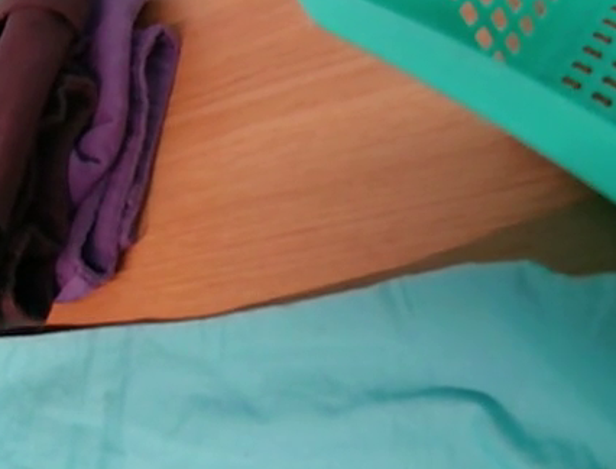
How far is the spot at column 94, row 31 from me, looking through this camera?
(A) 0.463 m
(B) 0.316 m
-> B
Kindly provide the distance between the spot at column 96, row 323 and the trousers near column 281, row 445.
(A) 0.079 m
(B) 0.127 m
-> B
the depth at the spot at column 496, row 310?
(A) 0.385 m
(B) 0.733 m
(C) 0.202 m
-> C
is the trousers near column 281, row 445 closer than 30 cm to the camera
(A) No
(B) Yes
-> B
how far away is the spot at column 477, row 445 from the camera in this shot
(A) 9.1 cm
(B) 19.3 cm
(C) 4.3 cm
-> B
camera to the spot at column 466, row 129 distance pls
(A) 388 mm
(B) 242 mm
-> B
